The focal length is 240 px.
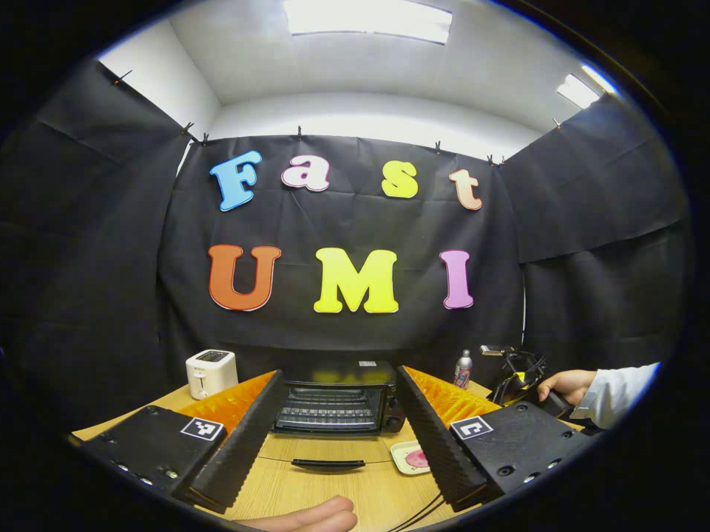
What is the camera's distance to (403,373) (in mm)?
139

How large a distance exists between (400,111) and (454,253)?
4.547 ft

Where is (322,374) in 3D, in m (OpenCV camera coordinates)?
(-0.076, 0.296, 0.511)

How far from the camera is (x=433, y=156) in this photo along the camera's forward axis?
1.124 meters

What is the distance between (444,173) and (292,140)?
82.0 cm

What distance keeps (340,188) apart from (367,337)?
2.463 feet

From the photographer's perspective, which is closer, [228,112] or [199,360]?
[199,360]

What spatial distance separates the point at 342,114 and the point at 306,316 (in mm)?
1692

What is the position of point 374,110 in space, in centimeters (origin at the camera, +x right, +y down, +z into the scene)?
(17.8, -140.8, 149.6)

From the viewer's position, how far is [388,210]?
40.51 inches

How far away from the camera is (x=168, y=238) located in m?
0.789

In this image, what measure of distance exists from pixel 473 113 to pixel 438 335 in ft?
6.468

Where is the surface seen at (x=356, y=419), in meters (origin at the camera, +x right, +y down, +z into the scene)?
(0.011, 0.447, 0.489)

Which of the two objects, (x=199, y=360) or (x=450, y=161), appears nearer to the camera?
(x=199, y=360)

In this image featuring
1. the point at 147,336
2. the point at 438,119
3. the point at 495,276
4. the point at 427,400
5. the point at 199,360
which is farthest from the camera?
the point at 438,119

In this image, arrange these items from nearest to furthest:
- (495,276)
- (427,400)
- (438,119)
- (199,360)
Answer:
1. (427,400)
2. (199,360)
3. (495,276)
4. (438,119)

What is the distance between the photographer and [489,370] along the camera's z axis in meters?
0.837

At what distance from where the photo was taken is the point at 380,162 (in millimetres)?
1087

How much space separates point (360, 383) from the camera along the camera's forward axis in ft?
1.492

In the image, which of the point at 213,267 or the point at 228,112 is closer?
the point at 213,267

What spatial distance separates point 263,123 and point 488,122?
5.906 ft

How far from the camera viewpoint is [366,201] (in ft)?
3.372

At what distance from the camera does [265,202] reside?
3.167ft
